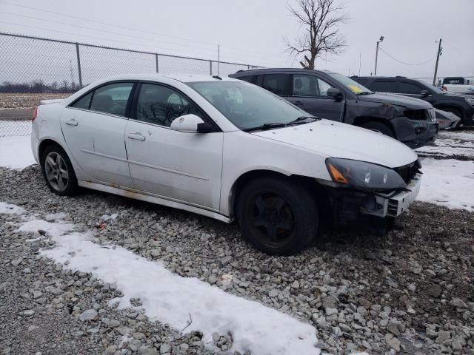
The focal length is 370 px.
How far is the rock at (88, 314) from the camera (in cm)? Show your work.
Endpoints: (79, 317), (97, 312)
Physical size ≈ 12.9 cm
Size in the image = √((97 - 79)² + (317 - 312)²) = 19 px
Distance = focal length · physical size / size in the image = 370 · 12.9 / 19 = 251.2 cm
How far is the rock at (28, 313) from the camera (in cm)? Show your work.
Endpoints: (19, 313), (34, 313)
Physical size ≈ 10.1 cm
Size in the image = 34 - 19 = 15 px
Distance = focal length · physical size / size in the image = 370 · 10.1 / 15 = 249.1 cm
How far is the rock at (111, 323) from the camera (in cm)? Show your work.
Endpoints: (101, 319), (119, 323)
Physical size ≈ 12.3 cm
Size in the image = √((119 - 101)² + (323 - 319)²) = 18 px
Distance = focal length · physical size / size in the image = 370 · 12.3 / 18 = 252.8 cm
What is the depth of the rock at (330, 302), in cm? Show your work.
Endpoints: (322, 301), (338, 301)
Physical size ≈ 11.5 cm
Size in the image = 338 - 322 = 16 px
Distance = focal length · physical size / size in the image = 370 · 11.5 / 16 = 265.9 cm
